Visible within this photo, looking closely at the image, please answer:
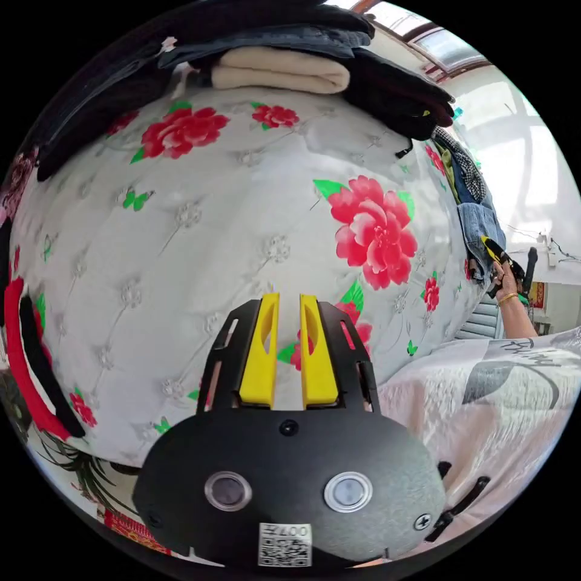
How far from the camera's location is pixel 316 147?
0.21m

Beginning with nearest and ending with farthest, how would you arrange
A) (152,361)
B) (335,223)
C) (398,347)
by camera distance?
1. (152,361)
2. (335,223)
3. (398,347)

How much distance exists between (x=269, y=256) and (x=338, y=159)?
0.680 feet

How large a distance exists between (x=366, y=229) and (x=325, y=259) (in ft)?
0.29

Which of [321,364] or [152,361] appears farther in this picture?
[152,361]

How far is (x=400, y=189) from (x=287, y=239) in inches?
10.98

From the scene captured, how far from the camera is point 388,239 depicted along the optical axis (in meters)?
0.25

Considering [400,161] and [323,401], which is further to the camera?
[400,161]

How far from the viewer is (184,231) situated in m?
0.17

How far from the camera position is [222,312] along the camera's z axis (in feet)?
0.60

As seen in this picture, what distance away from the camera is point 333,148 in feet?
0.72

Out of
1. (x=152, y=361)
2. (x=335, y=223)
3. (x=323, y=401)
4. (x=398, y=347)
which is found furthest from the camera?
(x=398, y=347)

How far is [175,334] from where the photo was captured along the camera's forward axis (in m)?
0.17

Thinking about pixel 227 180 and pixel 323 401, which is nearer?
pixel 323 401

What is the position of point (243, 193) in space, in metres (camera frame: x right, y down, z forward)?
(-0.059, -0.126, 0.185)

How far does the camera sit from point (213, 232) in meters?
0.18

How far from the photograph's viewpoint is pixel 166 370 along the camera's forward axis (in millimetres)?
164

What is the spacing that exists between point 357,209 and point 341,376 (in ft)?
0.81

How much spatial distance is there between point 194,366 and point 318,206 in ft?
0.85

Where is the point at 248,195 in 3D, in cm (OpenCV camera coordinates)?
(-5.3, -12.3, 18.6)

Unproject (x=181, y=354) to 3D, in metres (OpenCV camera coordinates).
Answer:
(-0.129, 0.069, 0.170)

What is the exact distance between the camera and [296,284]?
20.5 centimetres

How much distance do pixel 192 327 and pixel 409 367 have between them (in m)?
0.36
